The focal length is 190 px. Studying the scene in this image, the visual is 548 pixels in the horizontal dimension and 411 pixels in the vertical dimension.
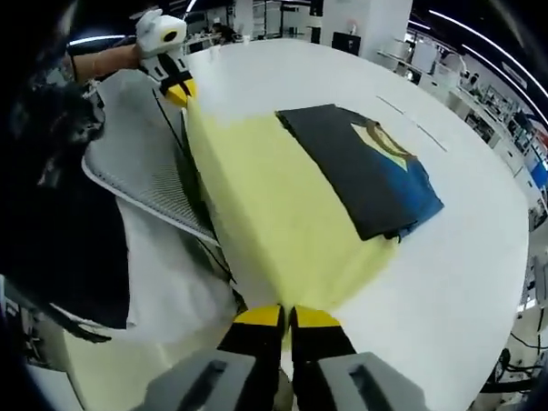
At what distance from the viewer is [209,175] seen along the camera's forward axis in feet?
0.57

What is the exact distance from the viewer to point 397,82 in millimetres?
669

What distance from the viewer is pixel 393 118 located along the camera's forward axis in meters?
0.40

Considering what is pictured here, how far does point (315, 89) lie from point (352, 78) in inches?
10.31

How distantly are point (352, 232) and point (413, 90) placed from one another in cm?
93.7

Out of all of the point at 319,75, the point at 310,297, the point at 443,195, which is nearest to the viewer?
the point at 310,297

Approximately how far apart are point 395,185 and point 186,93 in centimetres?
36.3

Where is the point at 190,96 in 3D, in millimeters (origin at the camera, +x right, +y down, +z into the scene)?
(-133, -173, 248)

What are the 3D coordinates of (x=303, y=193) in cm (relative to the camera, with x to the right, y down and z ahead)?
(3.7, -1.6, 24.4)

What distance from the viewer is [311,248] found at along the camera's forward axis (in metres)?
0.21

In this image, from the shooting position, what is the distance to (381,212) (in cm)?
23.4

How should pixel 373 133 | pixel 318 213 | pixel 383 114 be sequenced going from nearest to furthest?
pixel 318 213 < pixel 373 133 < pixel 383 114

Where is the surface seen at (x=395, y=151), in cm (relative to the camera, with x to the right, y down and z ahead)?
(23.8, -11.0, 31.3)

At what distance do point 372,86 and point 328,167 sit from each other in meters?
0.55

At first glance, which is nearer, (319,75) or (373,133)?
(373,133)

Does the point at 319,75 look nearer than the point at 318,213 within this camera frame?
No

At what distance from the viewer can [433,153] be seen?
33.2 centimetres

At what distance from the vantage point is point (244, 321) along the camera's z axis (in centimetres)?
8.6

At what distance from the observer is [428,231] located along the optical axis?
218mm

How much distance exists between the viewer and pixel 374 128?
353 millimetres

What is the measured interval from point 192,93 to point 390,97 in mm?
617

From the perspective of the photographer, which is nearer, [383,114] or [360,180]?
[360,180]

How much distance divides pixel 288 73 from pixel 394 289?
2.287 feet
